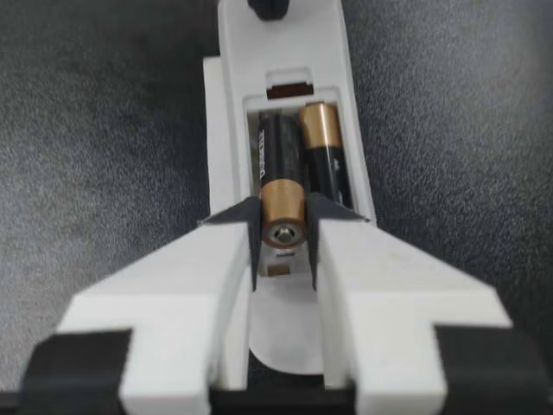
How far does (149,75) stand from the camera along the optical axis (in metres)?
0.217

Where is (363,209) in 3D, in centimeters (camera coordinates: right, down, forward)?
(2.7, -0.2, 16.8)

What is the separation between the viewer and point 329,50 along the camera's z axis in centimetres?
18.6

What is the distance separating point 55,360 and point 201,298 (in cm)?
1.8

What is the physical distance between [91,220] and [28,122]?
1.94 inches

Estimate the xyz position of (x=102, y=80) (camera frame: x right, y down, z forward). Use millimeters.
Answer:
(-68, -53, 217)

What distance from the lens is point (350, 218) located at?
0.347 feet

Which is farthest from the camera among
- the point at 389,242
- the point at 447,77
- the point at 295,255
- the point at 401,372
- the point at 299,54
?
the point at 447,77

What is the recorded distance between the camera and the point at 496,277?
18.6 cm

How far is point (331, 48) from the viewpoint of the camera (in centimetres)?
18.6

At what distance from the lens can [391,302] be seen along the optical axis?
0.215ft

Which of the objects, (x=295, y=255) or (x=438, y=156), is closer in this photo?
(x=295, y=255)

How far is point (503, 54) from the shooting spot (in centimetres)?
21.4

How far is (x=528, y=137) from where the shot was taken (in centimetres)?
20.2

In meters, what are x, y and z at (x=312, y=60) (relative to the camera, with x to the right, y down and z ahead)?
(0.013, -0.052, 0.186)

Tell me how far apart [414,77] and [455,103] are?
0.019 meters

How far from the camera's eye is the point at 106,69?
0.219m

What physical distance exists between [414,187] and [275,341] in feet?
0.249

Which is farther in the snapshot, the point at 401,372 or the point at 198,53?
the point at 198,53

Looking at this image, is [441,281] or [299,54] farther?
[299,54]

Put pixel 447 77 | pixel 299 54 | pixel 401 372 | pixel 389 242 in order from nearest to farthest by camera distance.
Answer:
pixel 401 372
pixel 389 242
pixel 299 54
pixel 447 77

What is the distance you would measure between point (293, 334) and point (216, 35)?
0.125m
